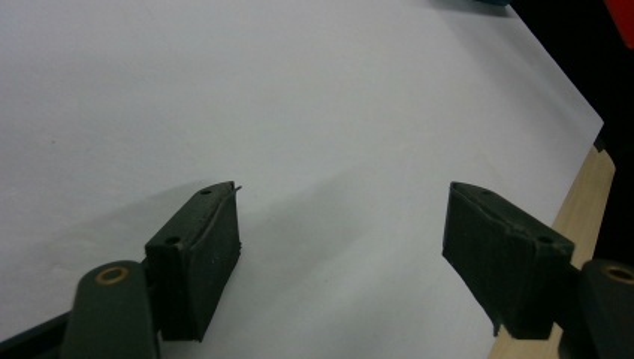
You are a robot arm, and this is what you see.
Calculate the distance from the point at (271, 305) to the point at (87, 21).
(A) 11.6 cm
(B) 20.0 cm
A
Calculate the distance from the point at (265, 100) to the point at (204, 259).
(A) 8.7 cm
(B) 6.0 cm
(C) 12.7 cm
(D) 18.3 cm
A
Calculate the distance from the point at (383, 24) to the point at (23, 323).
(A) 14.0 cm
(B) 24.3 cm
B
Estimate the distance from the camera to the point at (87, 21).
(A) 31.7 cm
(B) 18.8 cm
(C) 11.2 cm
C
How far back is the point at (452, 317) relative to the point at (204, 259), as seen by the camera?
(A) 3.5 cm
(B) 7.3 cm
B
